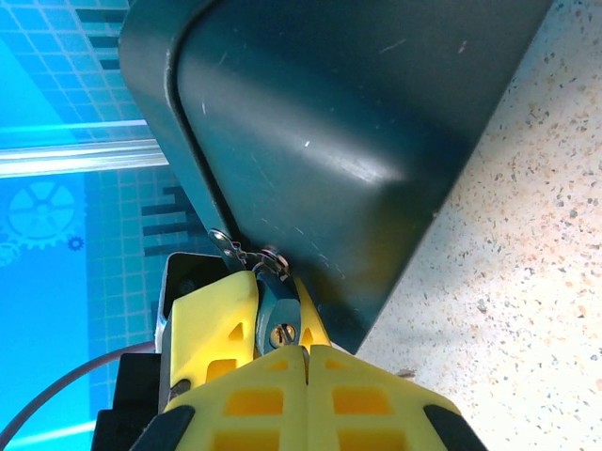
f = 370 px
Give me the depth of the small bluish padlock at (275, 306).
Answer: ~0.109 m
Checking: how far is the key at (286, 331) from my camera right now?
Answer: ~0.113 m
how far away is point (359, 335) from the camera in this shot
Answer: ~0.141 m
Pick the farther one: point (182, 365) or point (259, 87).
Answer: point (182, 365)
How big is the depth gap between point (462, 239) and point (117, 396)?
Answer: ~0.074 m
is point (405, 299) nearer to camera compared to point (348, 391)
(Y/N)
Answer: N
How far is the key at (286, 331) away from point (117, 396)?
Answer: ~0.094 m
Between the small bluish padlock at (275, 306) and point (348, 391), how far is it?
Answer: ~0.043 m
